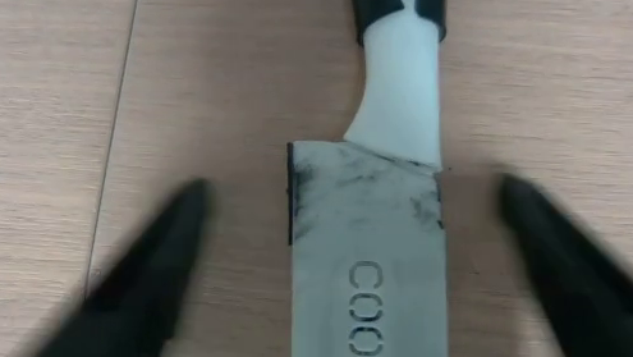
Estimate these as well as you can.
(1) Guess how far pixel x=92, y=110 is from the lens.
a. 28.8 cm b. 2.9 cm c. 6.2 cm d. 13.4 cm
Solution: d
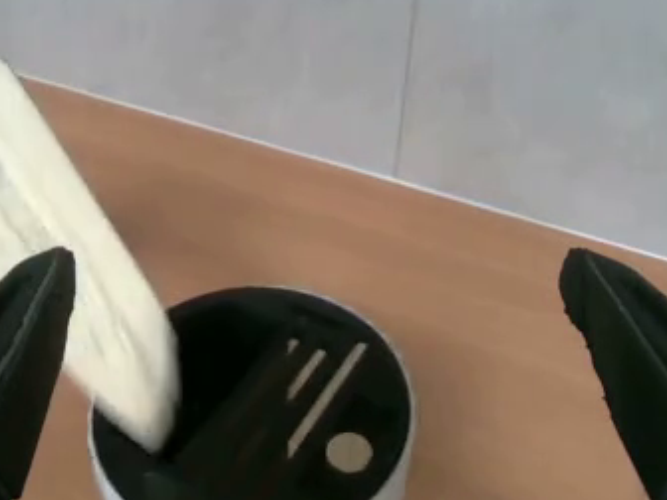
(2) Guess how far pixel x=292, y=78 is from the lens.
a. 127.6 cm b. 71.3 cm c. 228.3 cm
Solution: b
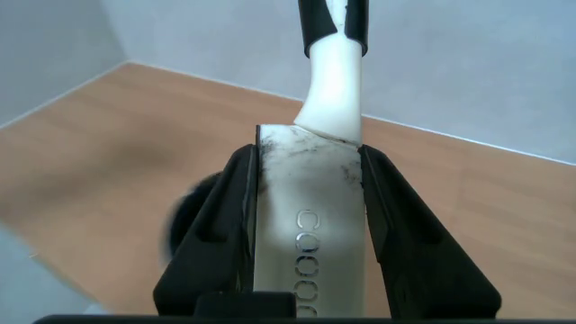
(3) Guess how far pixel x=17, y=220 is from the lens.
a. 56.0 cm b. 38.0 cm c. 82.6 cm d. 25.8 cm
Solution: a
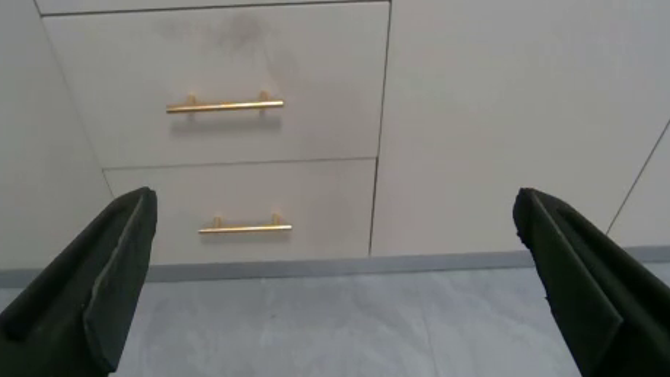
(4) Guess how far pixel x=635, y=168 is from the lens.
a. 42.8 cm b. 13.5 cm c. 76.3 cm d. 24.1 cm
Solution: c
